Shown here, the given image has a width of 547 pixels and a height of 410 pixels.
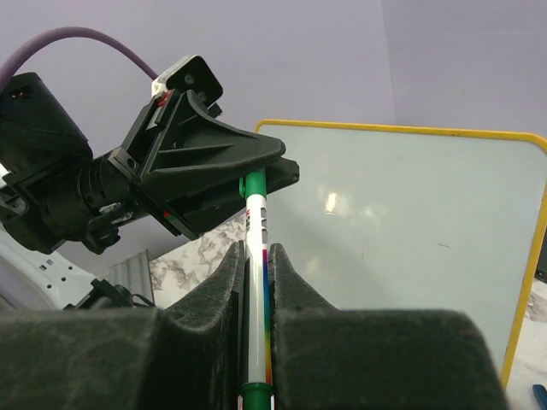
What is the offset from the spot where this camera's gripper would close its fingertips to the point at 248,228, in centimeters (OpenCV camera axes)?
(-0.7, -1.0, 0.5)

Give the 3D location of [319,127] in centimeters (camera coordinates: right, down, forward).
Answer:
(5.0, -9.2, 38.8)

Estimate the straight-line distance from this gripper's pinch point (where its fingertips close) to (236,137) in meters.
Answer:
0.082

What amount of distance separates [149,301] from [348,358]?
66.3cm

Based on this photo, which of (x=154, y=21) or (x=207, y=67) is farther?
(x=154, y=21)

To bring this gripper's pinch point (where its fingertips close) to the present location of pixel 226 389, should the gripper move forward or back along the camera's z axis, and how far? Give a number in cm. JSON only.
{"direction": "back", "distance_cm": 7.5}

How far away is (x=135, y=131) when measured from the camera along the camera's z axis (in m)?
0.219

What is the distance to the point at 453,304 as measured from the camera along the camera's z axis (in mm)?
316

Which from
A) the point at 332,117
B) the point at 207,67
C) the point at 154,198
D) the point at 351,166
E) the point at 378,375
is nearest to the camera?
the point at 378,375

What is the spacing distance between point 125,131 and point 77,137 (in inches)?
18.19

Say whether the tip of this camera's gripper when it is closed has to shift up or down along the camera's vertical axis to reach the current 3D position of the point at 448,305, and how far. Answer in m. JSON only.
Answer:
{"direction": "down", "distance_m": 0.075}

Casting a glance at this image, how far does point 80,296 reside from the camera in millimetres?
463

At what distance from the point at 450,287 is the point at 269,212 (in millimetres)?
255

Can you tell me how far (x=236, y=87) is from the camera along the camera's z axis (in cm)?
72.3

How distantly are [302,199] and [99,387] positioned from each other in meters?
0.408

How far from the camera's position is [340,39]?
77.1 centimetres

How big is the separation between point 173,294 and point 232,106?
0.413m

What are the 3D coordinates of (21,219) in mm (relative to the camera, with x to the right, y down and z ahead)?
(-202, 10, 262)

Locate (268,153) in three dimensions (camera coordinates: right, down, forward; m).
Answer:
(-0.004, -0.028, 0.177)

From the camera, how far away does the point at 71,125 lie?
24.6 centimetres

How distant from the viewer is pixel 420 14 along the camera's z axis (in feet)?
2.302

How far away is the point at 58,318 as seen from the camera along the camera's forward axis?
0.114 feet

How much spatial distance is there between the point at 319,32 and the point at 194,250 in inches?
22.08

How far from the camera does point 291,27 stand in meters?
0.717

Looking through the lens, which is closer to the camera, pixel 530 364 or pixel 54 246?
pixel 54 246

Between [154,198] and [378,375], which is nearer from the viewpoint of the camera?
[378,375]

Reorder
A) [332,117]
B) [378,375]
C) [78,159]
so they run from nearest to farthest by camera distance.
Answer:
[378,375], [78,159], [332,117]
